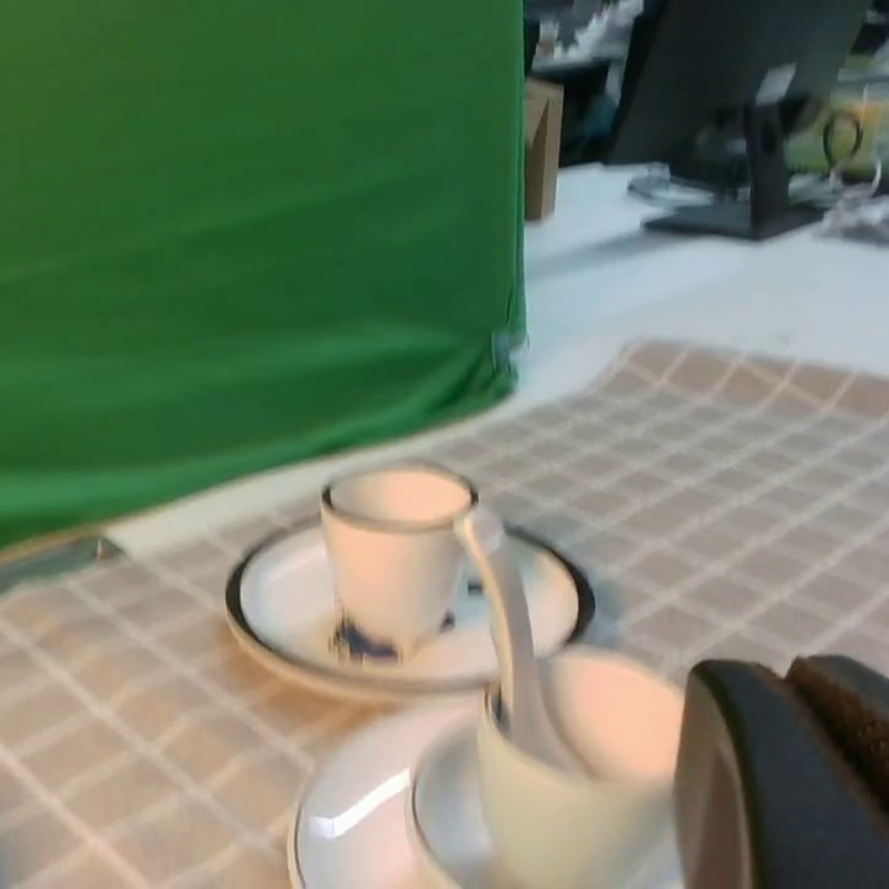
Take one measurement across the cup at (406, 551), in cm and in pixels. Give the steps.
True size ≈ 9.3 cm
Edges: (392, 466), (423, 643)
Apparent size = √((423 − 392)² + (643 − 466)²) = 180 px
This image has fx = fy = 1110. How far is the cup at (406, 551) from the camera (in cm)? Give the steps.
Distance from the camera = focal length × true size / apparent size = 1110 × 9.3 / 180 = 57.4 cm
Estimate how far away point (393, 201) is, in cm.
80.3
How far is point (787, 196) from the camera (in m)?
1.603
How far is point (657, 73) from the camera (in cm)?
138.6
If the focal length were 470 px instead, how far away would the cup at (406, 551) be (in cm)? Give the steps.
Distance from the camera = focal length × true size / apparent size = 470 × 9.3 / 180 = 24.3 cm
